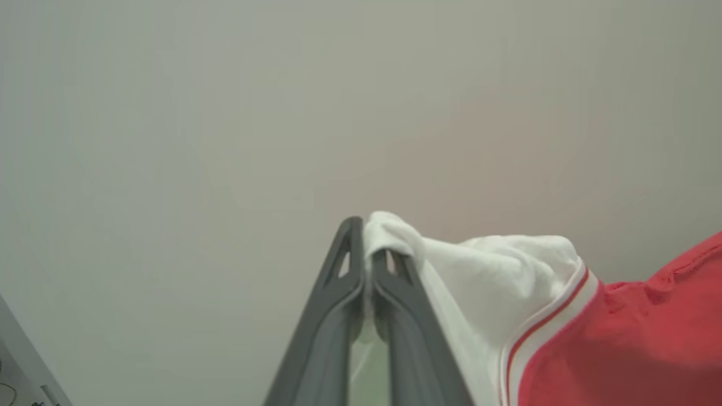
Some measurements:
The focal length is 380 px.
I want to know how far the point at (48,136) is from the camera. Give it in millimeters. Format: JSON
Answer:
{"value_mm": 335}
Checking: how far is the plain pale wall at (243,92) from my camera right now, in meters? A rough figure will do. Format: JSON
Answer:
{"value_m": 0.36}
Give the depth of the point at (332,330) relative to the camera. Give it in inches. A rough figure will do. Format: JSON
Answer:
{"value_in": 3}
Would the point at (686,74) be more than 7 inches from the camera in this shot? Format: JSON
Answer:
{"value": true}
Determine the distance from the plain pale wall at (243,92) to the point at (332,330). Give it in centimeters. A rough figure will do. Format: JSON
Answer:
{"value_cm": 33}
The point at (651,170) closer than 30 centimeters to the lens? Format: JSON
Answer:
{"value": false}
